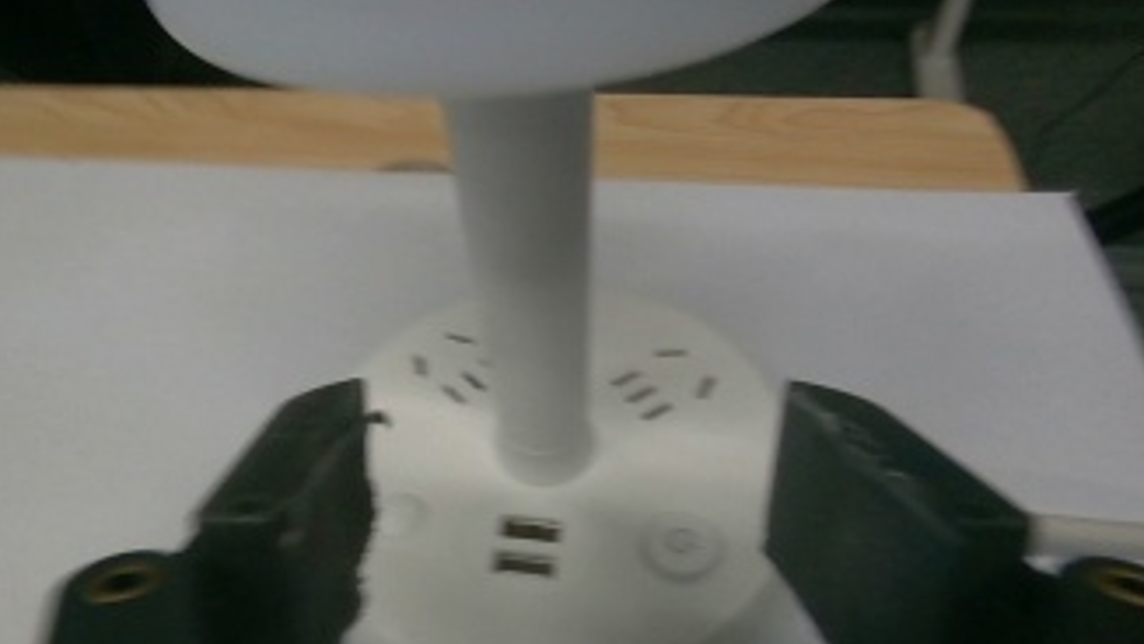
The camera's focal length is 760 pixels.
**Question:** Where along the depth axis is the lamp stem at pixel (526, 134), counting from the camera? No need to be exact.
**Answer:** 11 cm.

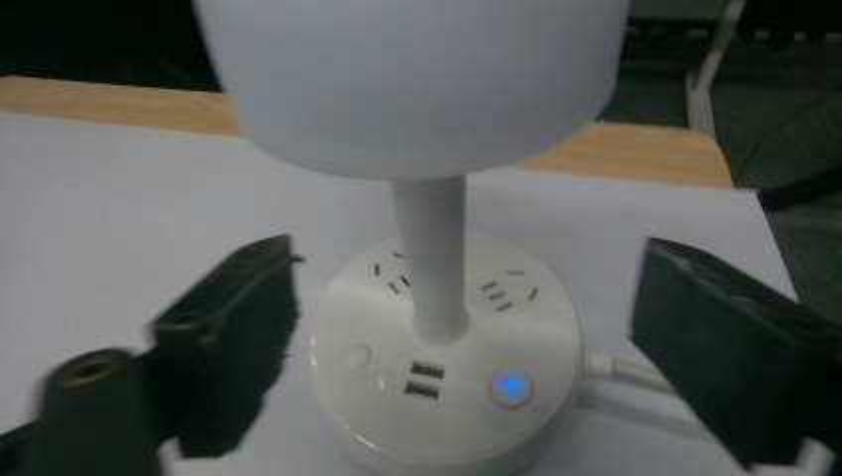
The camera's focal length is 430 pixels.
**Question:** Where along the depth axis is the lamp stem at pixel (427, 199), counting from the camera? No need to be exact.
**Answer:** 13 cm.

